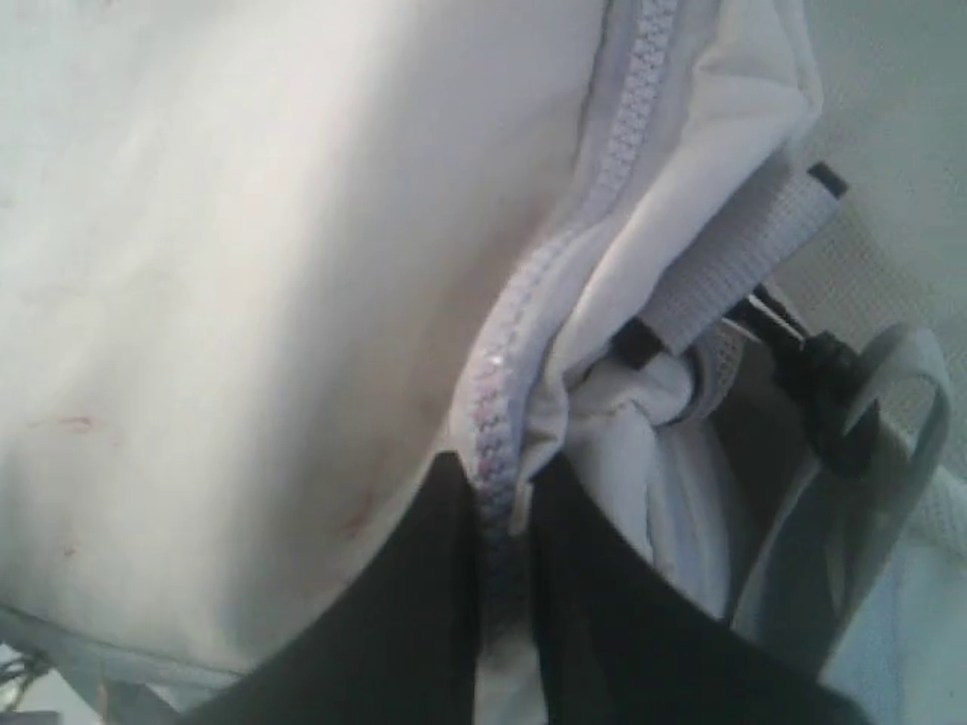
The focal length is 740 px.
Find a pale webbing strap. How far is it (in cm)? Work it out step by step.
Location: (750, 234)
Edge pixels: (707, 227), (761, 280)
Size in pixels = sqrt((761 - 707)^2 + (280 - 227)^2) = 76 px
True size: about 1.2 cm
Distance from the camera = focal length * true size / size in pixels = 740 * 1.2 / 76 = 11.7 cm
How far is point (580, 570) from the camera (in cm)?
8.2
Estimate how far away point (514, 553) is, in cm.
10.4
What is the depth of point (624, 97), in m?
0.119
